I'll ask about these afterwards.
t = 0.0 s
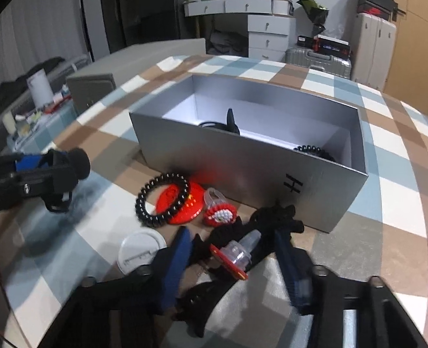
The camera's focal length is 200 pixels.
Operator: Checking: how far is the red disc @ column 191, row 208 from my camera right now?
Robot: Looks like 15.2 cm.
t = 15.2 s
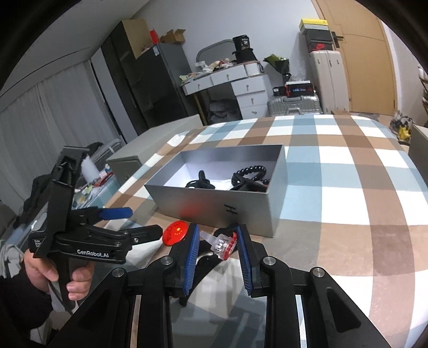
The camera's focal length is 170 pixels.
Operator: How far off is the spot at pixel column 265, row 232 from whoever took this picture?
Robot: About 16.7 cm.
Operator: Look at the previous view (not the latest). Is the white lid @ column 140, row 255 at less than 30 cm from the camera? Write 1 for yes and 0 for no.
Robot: 1
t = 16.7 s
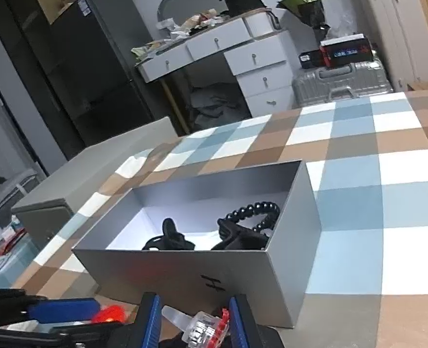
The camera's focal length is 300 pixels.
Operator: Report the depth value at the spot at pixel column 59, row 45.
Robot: Its depth is about 202.5 cm.
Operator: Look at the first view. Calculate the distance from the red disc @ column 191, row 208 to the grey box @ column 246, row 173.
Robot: The distance is about 5.1 cm.
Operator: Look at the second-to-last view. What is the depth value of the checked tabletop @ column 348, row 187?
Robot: I'd say 17.7 cm.
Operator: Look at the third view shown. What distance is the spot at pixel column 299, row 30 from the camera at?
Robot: Depth: 178.2 cm.
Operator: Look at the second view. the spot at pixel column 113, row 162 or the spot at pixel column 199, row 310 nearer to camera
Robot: The spot at pixel column 199, row 310, it seems.
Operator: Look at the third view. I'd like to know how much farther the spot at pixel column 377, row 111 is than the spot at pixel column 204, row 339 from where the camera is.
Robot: I'd say 28.9 cm.
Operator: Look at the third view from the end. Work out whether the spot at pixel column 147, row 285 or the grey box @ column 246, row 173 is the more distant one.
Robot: The more distant is the grey box @ column 246, row 173.
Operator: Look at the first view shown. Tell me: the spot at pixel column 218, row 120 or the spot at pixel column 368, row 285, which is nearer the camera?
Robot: The spot at pixel column 368, row 285 is the nearer one.
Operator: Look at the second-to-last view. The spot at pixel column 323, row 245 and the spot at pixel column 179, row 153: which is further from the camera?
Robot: The spot at pixel column 179, row 153.
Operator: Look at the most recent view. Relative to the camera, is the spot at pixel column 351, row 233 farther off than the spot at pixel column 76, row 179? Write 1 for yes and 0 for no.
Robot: 0
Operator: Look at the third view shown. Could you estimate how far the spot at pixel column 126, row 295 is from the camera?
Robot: Somewhere near 23.1 cm.
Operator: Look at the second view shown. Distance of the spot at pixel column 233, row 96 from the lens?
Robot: 193.1 cm from the camera.
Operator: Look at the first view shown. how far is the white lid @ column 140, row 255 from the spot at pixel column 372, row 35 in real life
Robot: They're about 168.4 cm apart.
